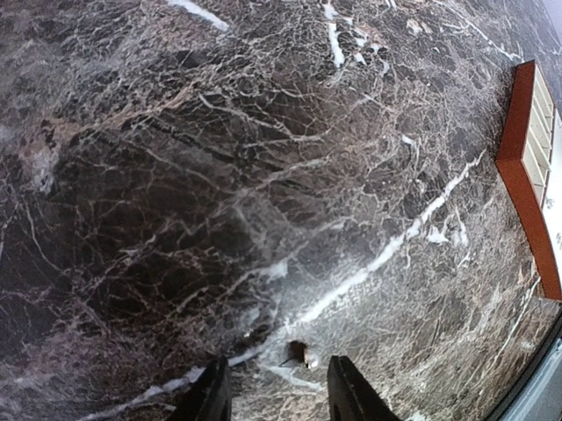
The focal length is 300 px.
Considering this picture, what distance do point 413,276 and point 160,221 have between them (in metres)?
0.124

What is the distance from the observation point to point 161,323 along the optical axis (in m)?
0.099

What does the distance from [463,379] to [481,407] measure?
0.242 ft

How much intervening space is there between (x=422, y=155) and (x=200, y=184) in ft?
0.383

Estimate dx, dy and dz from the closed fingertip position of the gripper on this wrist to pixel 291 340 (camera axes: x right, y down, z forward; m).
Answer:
(0.005, 0.000, 0.025)

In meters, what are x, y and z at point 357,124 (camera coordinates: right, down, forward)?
(0.039, -0.040, 0.131)

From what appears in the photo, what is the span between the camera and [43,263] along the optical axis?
83mm

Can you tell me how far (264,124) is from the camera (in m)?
0.114

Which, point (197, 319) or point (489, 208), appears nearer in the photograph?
point (197, 319)

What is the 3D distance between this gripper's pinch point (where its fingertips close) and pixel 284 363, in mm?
26

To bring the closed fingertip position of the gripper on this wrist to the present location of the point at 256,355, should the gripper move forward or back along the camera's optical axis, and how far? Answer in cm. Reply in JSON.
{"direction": "forward", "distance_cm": 2.0}

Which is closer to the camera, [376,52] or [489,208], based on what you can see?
[376,52]

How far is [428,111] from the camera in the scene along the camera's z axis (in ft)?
0.496

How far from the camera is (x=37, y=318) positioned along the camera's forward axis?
81 millimetres

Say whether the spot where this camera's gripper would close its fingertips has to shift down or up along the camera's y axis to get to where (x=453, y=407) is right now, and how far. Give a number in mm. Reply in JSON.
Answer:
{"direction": "down", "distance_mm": 95}

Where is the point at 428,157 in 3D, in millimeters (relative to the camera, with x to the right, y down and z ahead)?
(85, -30, 149)

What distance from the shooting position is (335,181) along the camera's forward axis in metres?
0.126

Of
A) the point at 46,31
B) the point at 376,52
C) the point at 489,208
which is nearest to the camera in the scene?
the point at 46,31

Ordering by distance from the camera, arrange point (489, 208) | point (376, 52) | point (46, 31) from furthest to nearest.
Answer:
point (489, 208) > point (376, 52) > point (46, 31)

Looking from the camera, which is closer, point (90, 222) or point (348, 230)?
point (90, 222)

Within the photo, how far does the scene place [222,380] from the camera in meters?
0.079

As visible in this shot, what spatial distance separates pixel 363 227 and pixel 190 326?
8.4 centimetres

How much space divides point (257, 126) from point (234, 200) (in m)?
0.030

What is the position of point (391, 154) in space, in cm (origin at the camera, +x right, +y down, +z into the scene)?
(5.8, -2.8, 13.9)

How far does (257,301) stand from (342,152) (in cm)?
7.2

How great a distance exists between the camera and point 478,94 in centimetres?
17.6

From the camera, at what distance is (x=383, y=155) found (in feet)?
0.448
